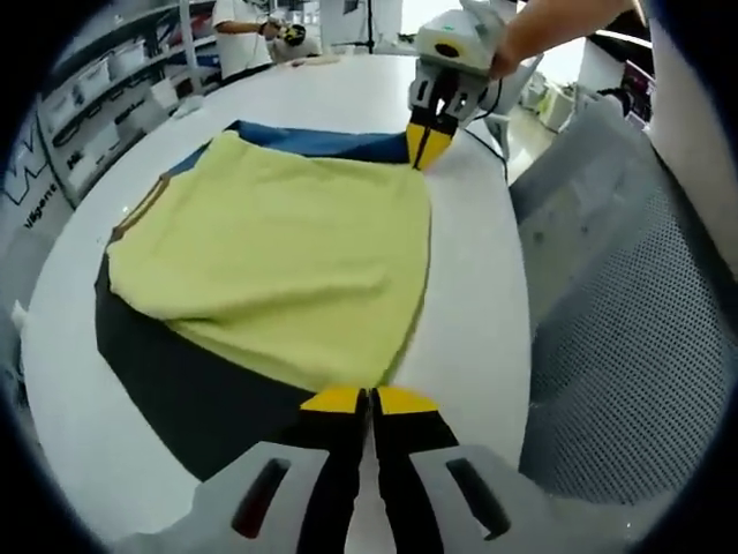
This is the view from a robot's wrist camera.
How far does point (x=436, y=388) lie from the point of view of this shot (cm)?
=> Roughly 13.3cm
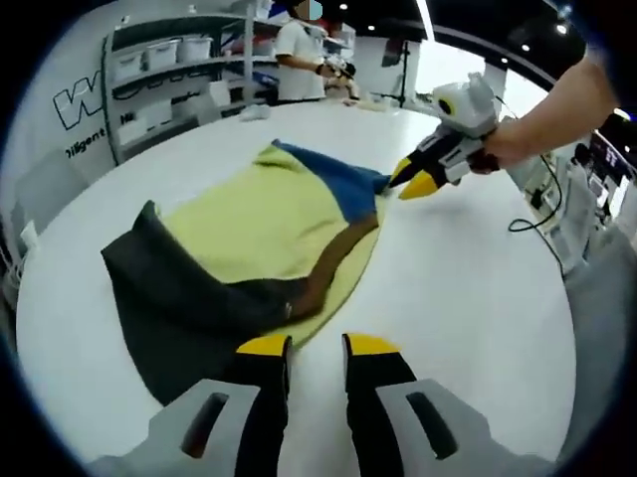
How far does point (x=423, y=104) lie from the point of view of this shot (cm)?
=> Roughly 252.7cm
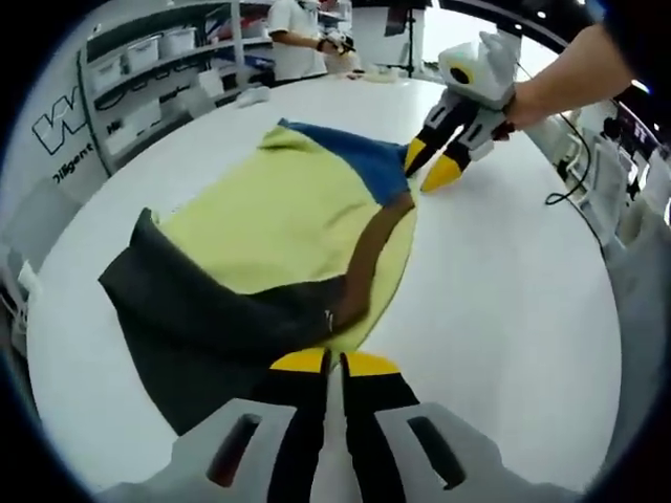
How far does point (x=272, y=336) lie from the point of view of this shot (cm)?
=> Roughly 11.4cm
